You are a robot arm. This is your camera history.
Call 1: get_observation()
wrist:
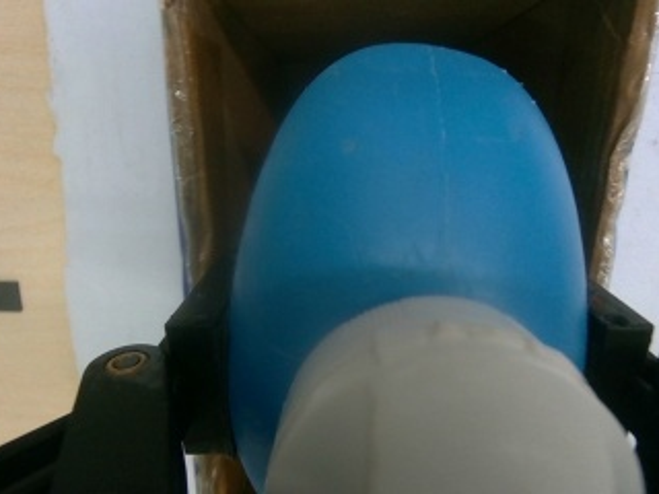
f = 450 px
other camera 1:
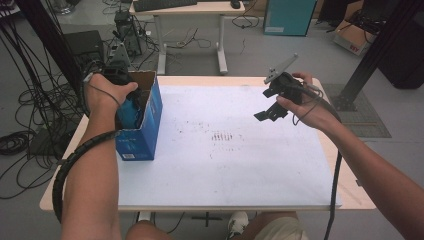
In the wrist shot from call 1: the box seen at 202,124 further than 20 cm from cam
No
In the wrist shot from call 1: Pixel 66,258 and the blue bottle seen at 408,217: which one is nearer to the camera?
The blue bottle seen at 408,217
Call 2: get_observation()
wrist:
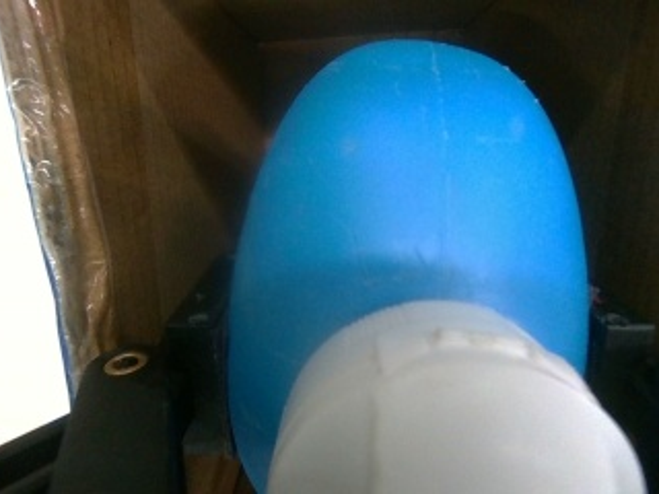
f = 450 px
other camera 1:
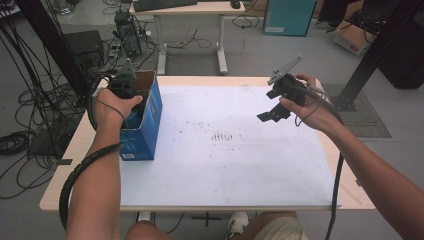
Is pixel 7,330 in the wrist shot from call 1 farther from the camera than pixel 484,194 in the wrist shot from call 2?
Yes
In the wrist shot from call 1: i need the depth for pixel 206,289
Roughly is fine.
About 9 cm
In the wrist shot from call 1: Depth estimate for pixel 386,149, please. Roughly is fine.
About 7 cm
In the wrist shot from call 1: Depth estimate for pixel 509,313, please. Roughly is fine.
About 7 cm
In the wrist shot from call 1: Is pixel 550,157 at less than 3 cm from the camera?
No
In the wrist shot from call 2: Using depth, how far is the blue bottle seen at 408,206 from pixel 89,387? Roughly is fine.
About 5 cm
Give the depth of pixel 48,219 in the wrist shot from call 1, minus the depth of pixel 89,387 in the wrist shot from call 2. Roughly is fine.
23 cm
